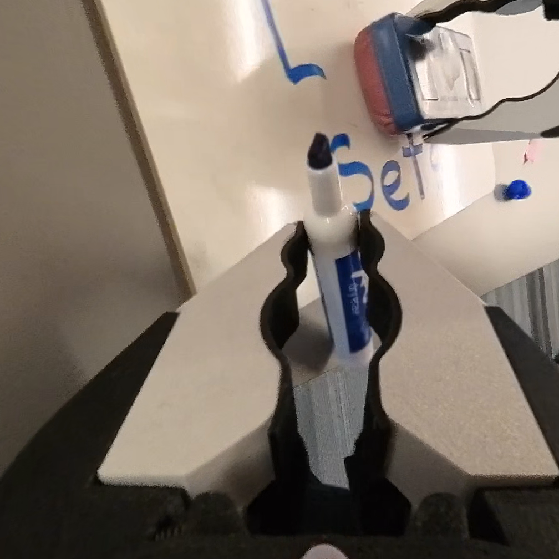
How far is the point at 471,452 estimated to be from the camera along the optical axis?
2.53 inches

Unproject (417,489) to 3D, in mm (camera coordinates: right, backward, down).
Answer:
(22, -69, 33)

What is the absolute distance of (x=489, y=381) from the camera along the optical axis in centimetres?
7.4

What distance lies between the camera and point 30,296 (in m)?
0.12

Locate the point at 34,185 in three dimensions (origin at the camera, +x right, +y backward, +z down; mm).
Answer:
(-62, -124, -25)

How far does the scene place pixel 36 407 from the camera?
124 millimetres

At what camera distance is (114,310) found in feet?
0.45

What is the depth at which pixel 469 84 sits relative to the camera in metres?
0.25

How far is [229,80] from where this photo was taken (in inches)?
6.60

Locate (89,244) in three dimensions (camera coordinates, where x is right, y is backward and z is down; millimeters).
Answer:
(-51, -133, -10)

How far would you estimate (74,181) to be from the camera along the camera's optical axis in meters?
0.13

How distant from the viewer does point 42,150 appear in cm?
12.6
